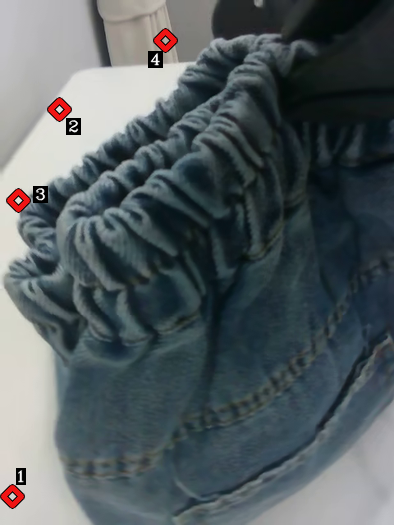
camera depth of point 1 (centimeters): 35.4
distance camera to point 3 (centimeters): 64.1
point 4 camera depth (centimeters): 129.8
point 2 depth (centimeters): 82.5
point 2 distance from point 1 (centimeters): 63.0
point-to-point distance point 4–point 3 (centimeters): 82.7
